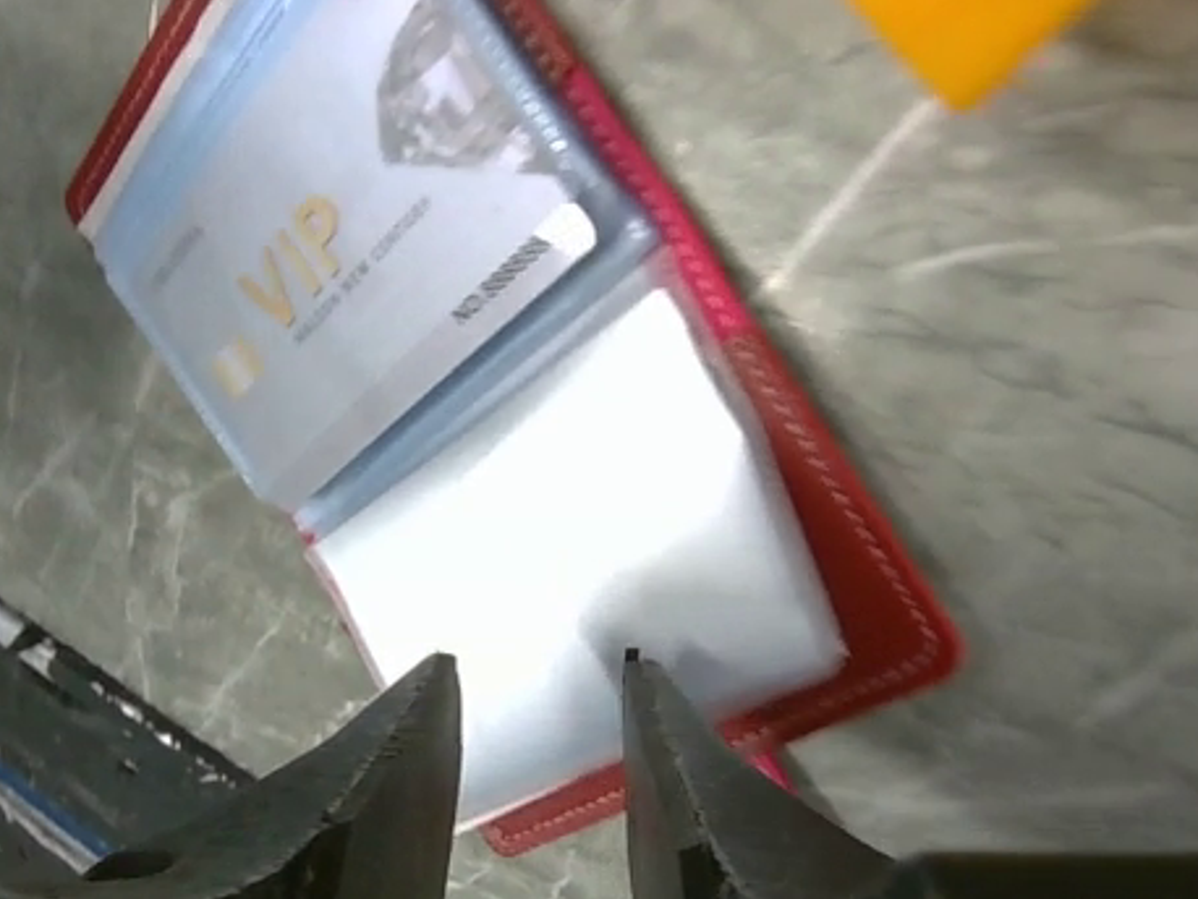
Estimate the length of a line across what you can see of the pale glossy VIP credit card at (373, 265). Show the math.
True size ≈ 6.0 cm
Edges: (223, 91), (459, 364)
Size in the image = √((459 - 223)² + (364 - 91)²) = 361 px
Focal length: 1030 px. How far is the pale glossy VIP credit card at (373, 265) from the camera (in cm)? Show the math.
Distance from the camera = focal length · true size / size in the image = 1030 · 6.0 / 361 = 17.1 cm
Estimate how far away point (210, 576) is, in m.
0.231
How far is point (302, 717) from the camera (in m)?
0.234
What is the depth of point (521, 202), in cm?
14.7
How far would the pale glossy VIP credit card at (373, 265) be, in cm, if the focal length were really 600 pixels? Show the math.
Distance from the camera = focal length · true size / size in the image = 600 · 6.0 / 361 = 10.0 cm
